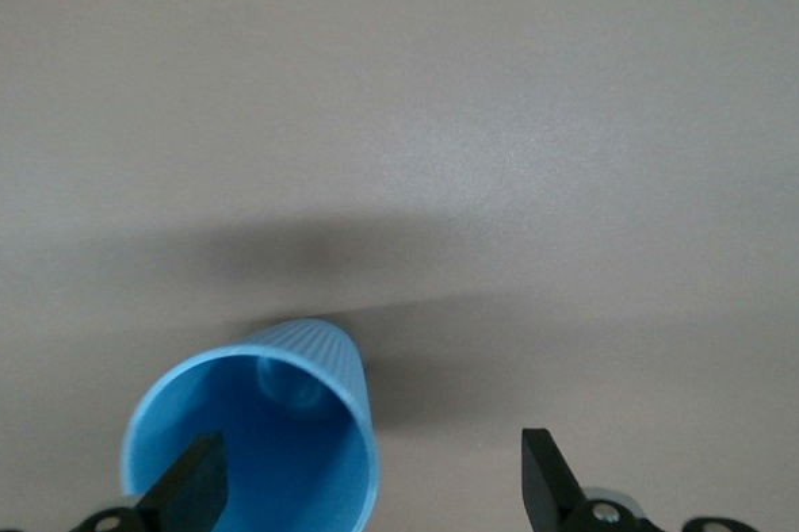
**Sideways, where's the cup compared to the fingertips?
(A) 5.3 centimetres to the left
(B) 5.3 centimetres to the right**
(A) 5.3 centimetres to the left

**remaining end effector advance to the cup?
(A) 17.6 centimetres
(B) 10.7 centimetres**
(B) 10.7 centimetres

